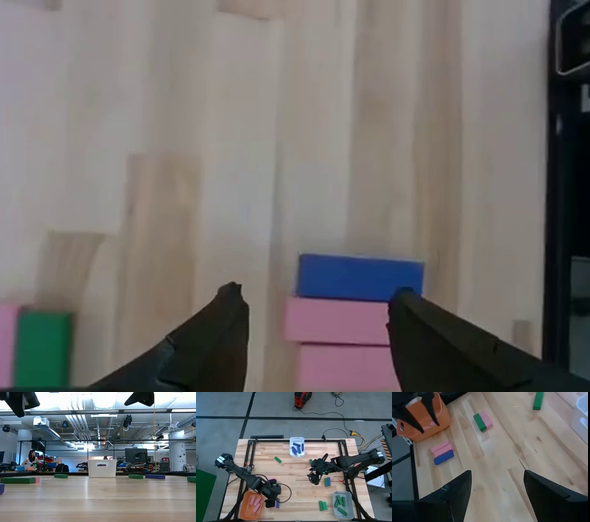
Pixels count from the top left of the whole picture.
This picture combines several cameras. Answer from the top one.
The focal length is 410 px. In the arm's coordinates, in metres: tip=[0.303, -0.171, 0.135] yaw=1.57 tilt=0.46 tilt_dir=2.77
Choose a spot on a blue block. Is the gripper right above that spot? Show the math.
Blue block: at (361, 275)
Going straight down, the gripper lands at: (259, 281)
Offset right in the image: about 0.060 m
Offset up in the image: about 0.003 m
Image right, in the arm's axes = (cos(yaw), sin(yaw)) = (cos(1.57), sin(1.57)) = (0.001, 1.000)
Image up, in the arm's axes = (-sin(yaw), cos(yaw)) = (-1.000, 0.001)
Move = offset right * image right + offset up * image up = 0.060 * (0.001, 1.000) + 0.003 * (-1.000, 0.001) = (-0.003, 0.060) m
Goal = tip + move = (0.303, -0.171) + (-0.003, 0.060) = (0.300, -0.111) m
Length of the move = sqrt((-0.003)^2 + 0.060^2) = 0.060 m
Lined up (within 0.02 m)? 0.060 >= 0.02, so no
